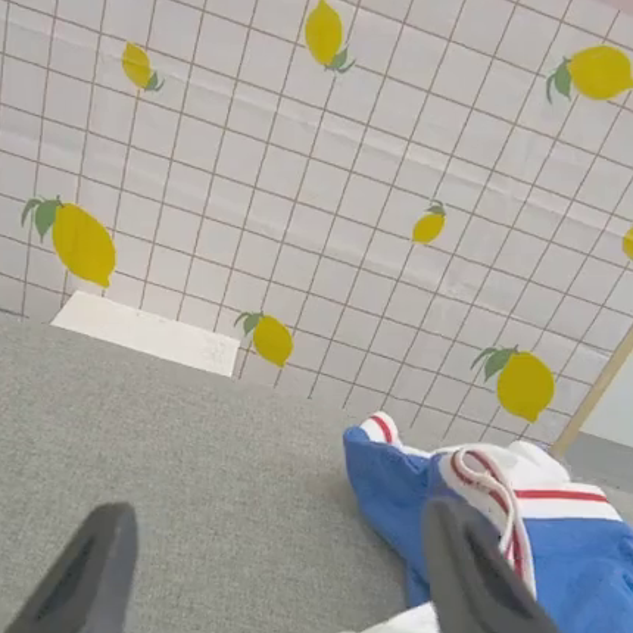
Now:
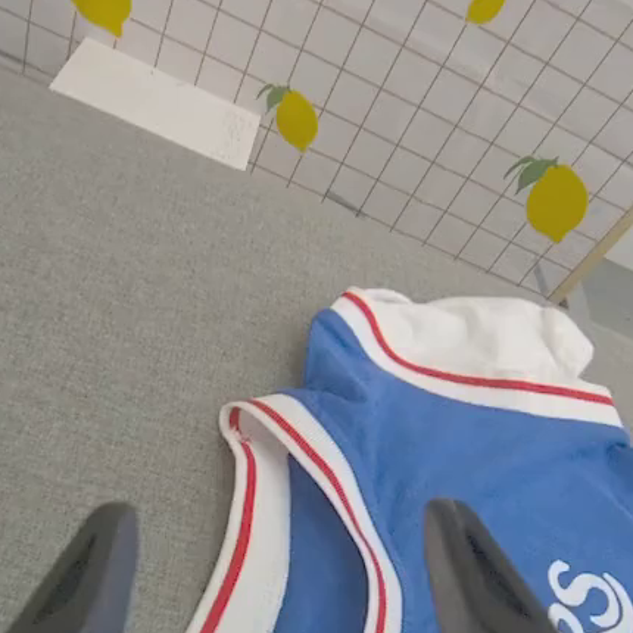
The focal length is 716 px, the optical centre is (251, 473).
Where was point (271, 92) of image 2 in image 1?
[247, 318]
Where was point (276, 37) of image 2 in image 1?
[246, 273]
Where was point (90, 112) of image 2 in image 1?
[77, 337]
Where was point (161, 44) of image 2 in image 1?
[144, 290]
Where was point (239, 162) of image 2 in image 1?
[221, 373]
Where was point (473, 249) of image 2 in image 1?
[454, 435]
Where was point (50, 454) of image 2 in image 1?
out of view
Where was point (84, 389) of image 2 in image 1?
hidden
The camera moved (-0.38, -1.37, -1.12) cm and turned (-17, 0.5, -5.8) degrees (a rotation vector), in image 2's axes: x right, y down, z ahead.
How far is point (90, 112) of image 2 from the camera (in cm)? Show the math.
Match in image 1: (77, 337)
Lens distortion: small
Without the rotation = (77, 337) rotated by (17, -0.5, 5.8) degrees = (78, 76)
Disparity in y = 76 - 112 = -36 px
Pixels from centre = 76 - 473 = -397 px
Depth = (focal length * move down - pixels from centre * move ahead) / disparity = (716 * (-1.37) - (-397) * (-1.12)) / (-36) = (-980.92 - 444.64) / (-36) = -1425.56 / (-36) = 39.6 cm
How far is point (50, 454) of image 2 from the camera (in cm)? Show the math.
Match in image 1: out of view, so can't triangulate
Depth ≈ 25.1 cm
